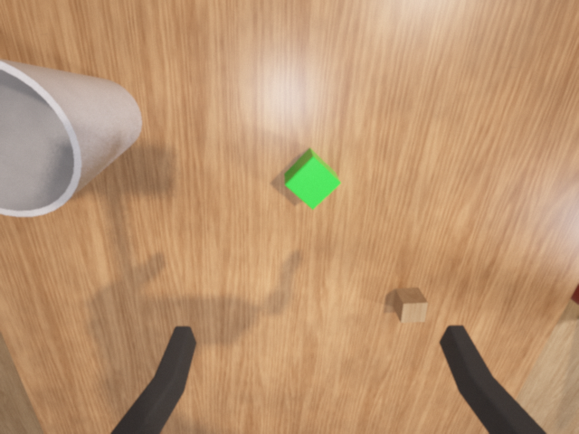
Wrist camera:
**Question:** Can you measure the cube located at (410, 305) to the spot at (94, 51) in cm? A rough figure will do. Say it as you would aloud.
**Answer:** Thirty centimetres.

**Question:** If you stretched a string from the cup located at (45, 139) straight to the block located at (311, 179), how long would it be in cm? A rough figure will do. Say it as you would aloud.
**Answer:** Seventeen centimetres.

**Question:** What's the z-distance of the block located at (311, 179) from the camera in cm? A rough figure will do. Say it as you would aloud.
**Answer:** Twenty-one centimetres.

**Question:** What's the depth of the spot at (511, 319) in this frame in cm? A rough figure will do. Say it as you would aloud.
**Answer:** Thirty-one centimetres.

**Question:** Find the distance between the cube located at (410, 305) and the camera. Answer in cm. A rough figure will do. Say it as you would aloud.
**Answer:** Twenty-seven centimetres.

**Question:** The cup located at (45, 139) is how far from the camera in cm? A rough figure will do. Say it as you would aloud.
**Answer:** Nineteen centimetres.

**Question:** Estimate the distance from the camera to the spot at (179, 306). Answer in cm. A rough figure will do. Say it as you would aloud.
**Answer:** Twenty-nine centimetres.

